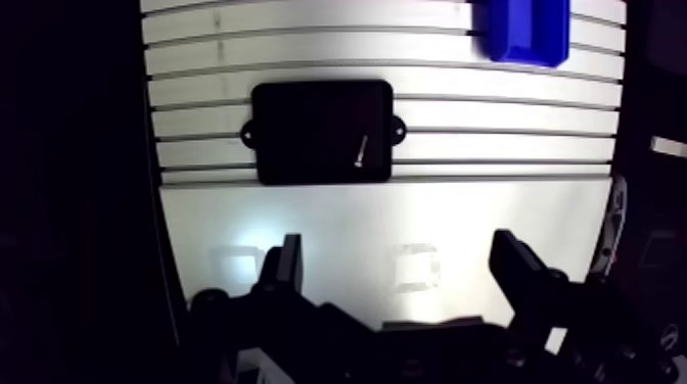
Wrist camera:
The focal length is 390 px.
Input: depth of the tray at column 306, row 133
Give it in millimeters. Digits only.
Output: 557
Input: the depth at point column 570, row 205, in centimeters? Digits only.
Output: 60.4
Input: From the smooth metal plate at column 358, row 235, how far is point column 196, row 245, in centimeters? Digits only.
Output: 27.1
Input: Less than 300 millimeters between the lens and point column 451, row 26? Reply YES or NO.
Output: NO
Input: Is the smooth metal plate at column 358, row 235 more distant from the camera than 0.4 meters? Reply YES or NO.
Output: YES
